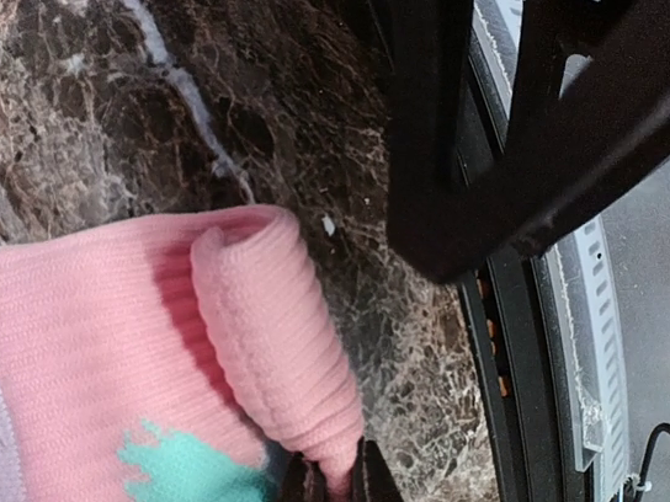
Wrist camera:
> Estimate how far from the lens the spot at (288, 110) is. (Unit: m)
0.111 m
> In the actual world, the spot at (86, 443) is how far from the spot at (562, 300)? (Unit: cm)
18.0 cm
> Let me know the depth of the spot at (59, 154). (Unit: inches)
3.1 in
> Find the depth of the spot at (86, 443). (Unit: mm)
63 mm
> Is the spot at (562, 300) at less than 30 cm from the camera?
yep
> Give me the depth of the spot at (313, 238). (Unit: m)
0.111 m
